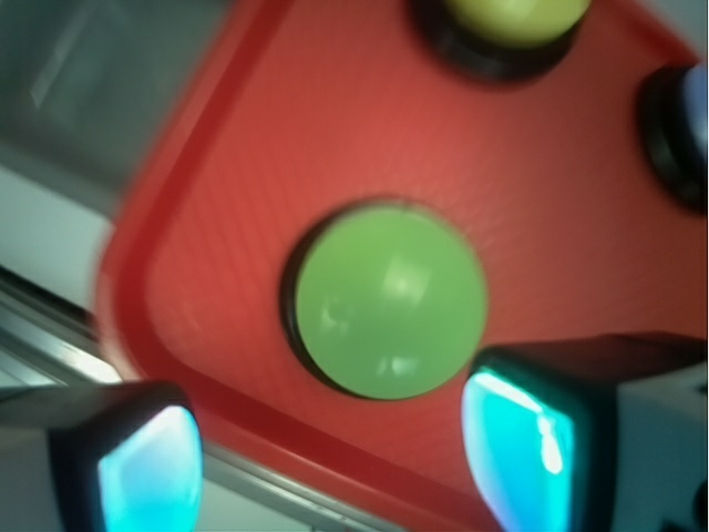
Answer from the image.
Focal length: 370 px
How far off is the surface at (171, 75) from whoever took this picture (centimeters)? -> 16 centimetres
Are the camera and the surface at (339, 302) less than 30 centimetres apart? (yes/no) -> yes
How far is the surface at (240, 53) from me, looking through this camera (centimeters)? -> 15 centimetres
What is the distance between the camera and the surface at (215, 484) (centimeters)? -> 16 centimetres
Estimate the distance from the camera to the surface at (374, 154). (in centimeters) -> 17 centimetres
